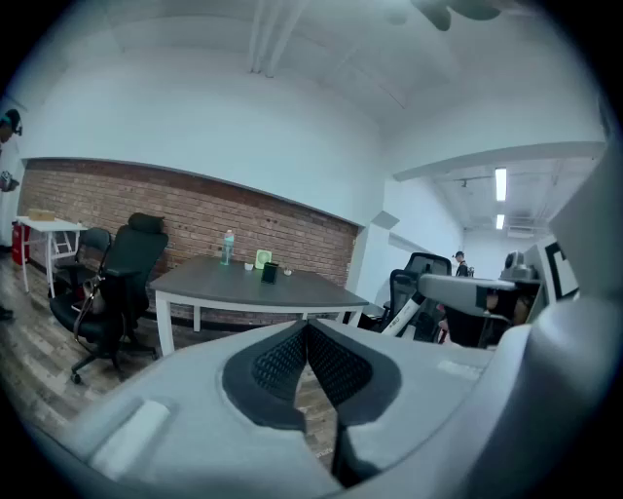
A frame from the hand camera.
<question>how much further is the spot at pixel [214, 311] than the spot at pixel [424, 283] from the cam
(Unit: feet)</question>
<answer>about 3.7 ft</answer>
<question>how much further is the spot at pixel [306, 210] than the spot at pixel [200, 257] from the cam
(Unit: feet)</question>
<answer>about 1.7 ft</answer>
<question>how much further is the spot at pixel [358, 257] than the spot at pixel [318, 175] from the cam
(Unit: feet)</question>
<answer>about 1.1 ft</answer>
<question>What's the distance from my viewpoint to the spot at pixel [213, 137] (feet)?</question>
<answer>about 3.2 ft</answer>
